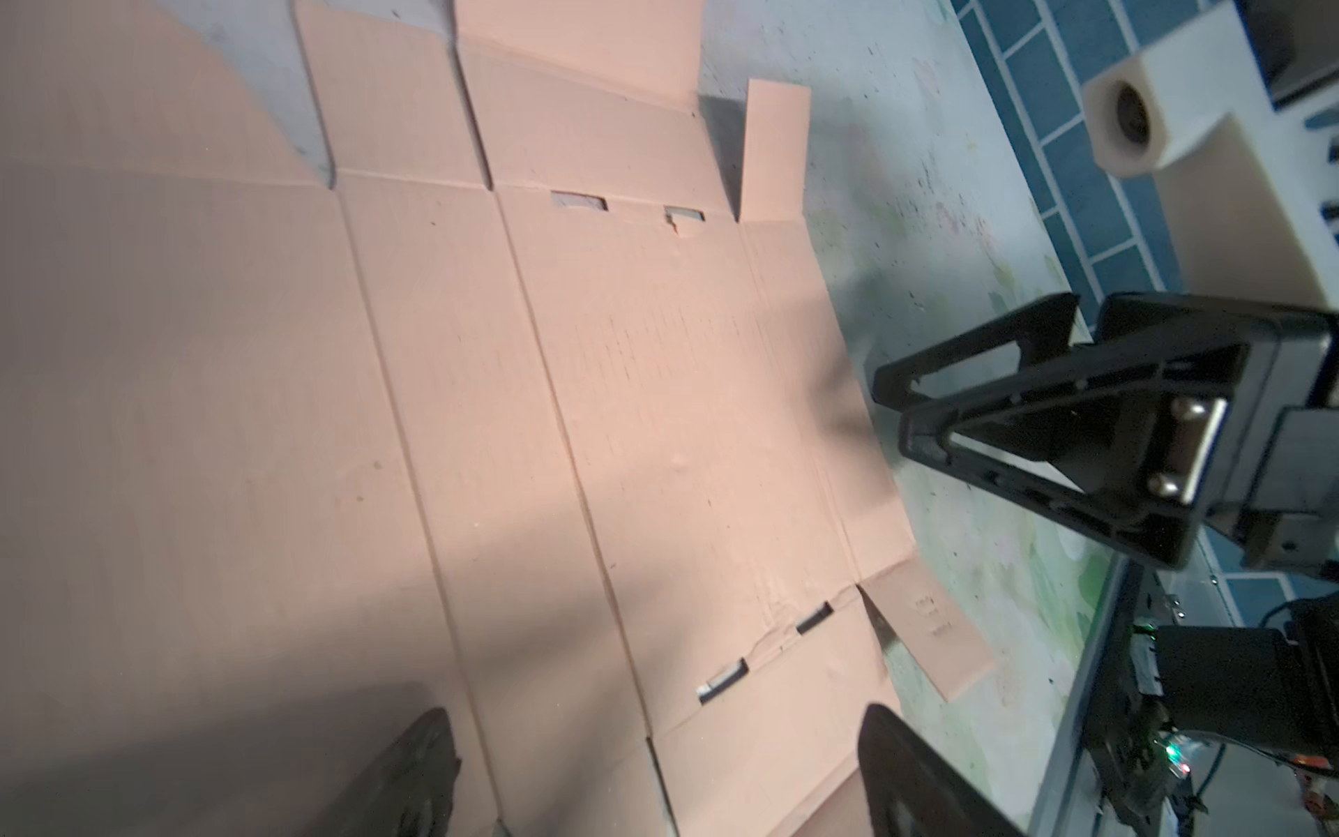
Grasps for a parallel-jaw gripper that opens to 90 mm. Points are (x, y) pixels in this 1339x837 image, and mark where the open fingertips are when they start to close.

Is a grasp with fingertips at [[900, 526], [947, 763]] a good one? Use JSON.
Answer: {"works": false, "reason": "slips"}

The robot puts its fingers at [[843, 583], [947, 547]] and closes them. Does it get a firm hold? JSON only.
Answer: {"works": false, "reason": "misses"}

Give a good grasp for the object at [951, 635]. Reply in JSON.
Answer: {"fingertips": [[870, 697], [964, 594]]}

